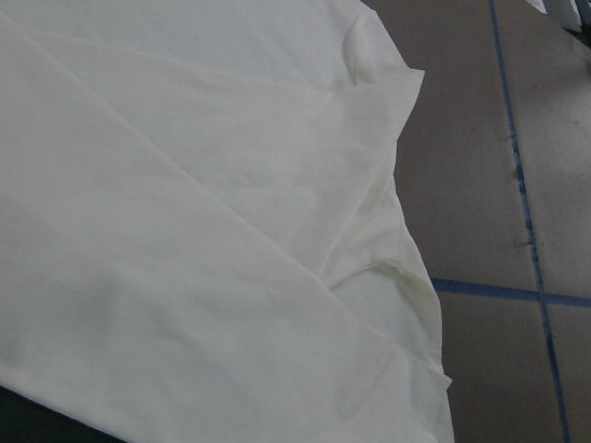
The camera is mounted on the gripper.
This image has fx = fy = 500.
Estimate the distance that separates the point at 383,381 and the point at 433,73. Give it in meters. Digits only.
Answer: 0.269
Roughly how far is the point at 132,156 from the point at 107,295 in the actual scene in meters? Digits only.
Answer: 0.073
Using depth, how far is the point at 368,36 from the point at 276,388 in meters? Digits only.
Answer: 0.277
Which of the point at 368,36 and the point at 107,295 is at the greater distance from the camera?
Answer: point at 368,36
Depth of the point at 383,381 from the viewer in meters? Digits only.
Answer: 0.310
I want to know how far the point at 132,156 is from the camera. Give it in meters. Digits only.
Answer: 0.253
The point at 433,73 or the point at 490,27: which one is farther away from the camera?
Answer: point at 490,27
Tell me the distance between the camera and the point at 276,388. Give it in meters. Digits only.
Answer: 0.266
